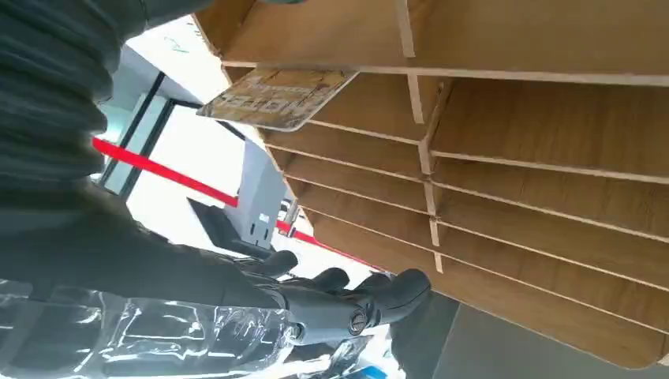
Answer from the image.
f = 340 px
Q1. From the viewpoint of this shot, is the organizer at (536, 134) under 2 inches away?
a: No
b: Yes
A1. a: No

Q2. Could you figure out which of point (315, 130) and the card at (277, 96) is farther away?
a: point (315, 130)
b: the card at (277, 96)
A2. a: point (315, 130)

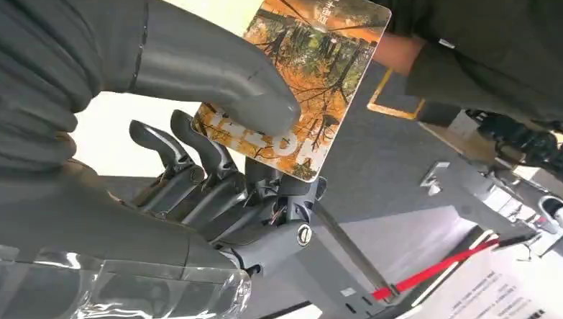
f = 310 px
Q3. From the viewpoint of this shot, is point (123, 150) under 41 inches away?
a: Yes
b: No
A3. a: Yes

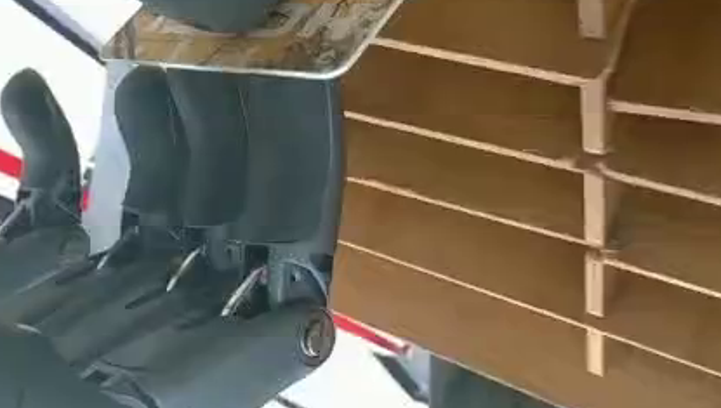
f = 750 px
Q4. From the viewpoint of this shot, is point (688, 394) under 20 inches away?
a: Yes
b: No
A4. a: Yes

